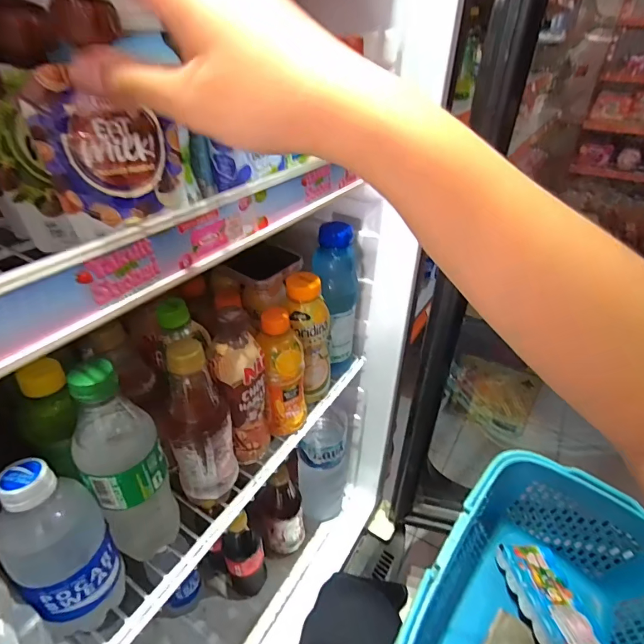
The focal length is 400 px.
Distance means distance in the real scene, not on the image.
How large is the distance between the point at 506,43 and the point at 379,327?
0.351 meters

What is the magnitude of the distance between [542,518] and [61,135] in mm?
804

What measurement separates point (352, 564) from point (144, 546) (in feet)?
1.893

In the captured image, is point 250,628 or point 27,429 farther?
point 250,628

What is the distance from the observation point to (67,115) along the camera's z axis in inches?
8.47

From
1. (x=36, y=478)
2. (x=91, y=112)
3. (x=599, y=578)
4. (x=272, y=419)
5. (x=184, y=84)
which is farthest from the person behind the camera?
(x=599, y=578)

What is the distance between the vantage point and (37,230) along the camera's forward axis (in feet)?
0.870

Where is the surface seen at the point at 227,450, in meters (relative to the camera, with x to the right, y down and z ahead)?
(-0.092, 0.125, 0.391)

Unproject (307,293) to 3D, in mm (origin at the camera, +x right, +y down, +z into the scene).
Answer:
(-16, -32, 445)

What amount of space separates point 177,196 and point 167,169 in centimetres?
1.8

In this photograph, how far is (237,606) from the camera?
67.3 centimetres

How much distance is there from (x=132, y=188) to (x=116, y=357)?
0.191 m

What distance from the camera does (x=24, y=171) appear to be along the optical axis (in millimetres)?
245

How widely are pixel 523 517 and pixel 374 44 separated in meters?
0.749

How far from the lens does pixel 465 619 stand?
2.107 feet

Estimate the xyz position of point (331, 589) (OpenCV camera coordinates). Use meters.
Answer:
(0.013, 0.378, 0.567)

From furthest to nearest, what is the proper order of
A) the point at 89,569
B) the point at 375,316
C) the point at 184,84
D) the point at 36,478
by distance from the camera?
the point at 375,316 > the point at 89,569 > the point at 36,478 > the point at 184,84

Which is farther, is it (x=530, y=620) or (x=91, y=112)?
(x=530, y=620)

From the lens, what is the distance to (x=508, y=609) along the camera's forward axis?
0.647 meters

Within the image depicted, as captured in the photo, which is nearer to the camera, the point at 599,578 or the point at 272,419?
the point at 272,419

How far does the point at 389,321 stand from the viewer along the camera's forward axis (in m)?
0.564

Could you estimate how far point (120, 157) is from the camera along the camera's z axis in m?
0.231

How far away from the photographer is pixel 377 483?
2.539 ft
